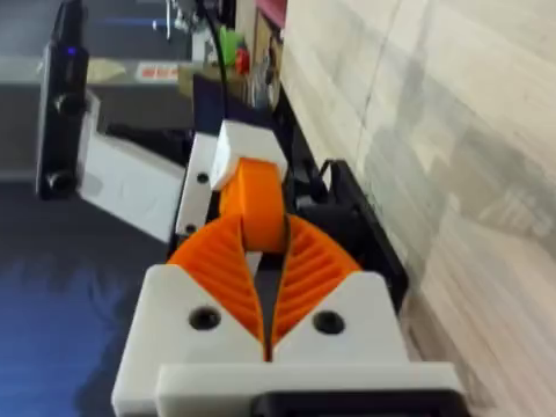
**In this image, which is closer: the point at (x=102, y=339) or the point at (x=417, y=52)?**
point at (x=417, y=52)

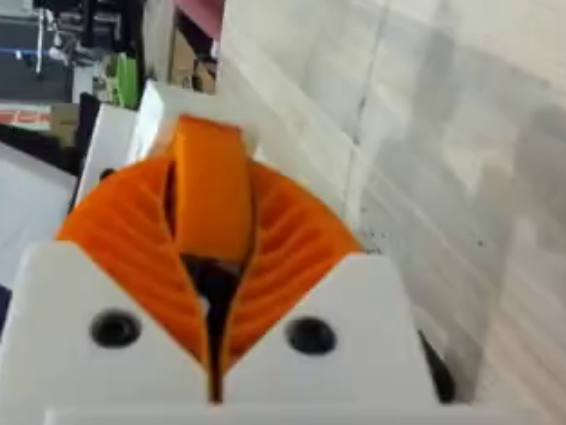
**In this image, which is closer: the point at (x=463, y=245) or the point at (x=304, y=129)?**
point at (x=463, y=245)

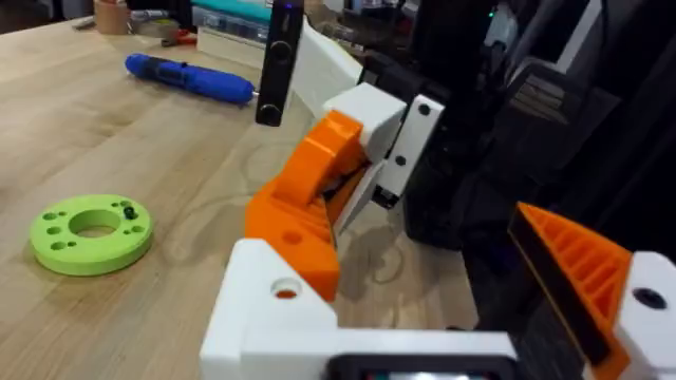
**In this image, which is closer: the point at (x=401, y=229) or the point at (x=87, y=93)?**
point at (x=401, y=229)

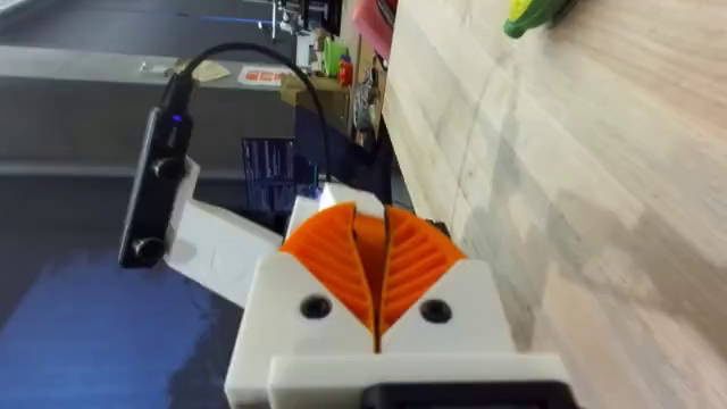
**In this image, which is closer: the point at (x=632, y=310) or the point at (x=401, y=50)?**
point at (x=632, y=310)

